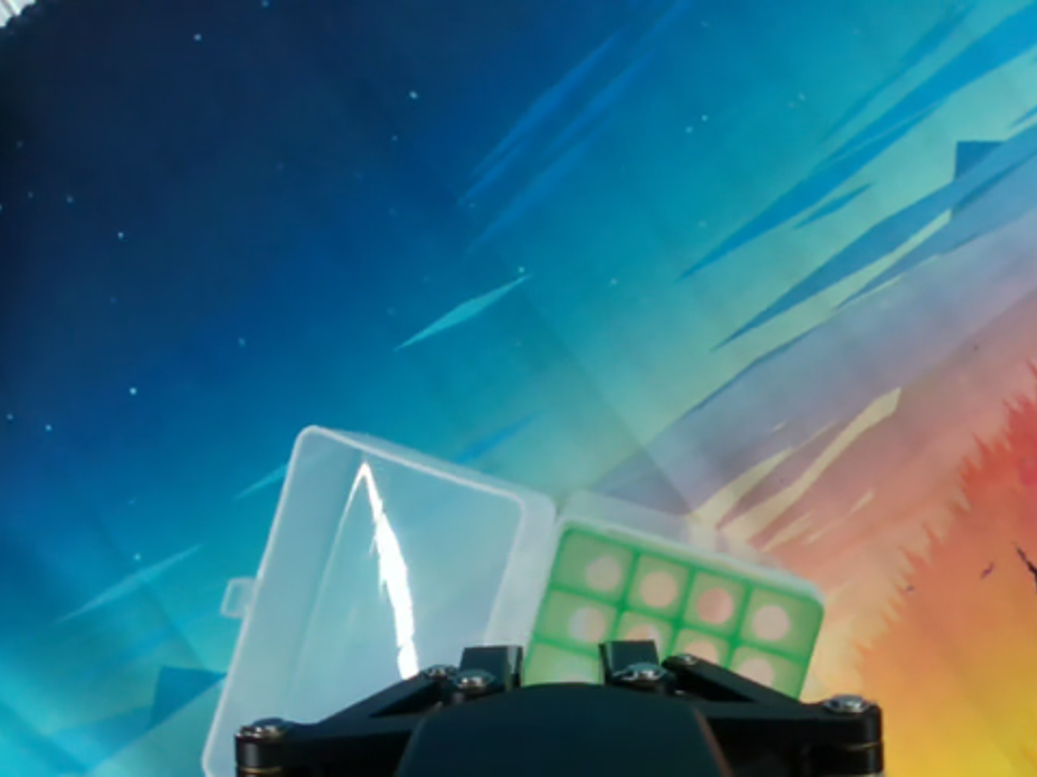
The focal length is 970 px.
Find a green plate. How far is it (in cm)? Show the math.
Position in the image: (679, 611)
Opposite edges: (544, 596), (808, 662)
Apparent size = √((808 − 544)² + (662 − 596)²) = 272 px
Real size ≈ 8.3 cm
Distance = focal length × real size / apparent size = 970 × 8.3 / 272 = 29.6 cm
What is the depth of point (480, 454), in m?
0.433
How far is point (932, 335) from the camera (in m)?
0.431
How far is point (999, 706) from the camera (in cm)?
43.5
